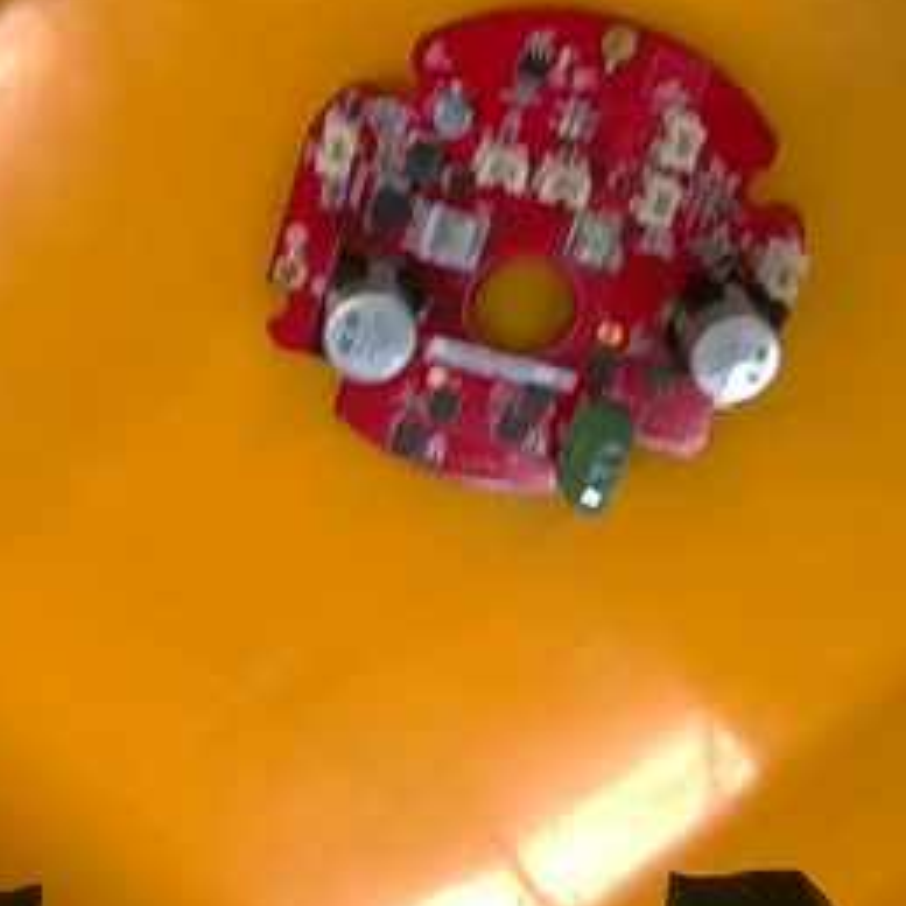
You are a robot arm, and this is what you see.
In terms of the image's left and right, which way does the capacitor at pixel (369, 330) go to reach the circuit board at pixel (641, 176)? Return JSON.
Answer: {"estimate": "right"}
Relative to the capacitor, is the circuit board at pixel (641, 176) up or down in the image? Return JSON.
Answer: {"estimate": "up"}
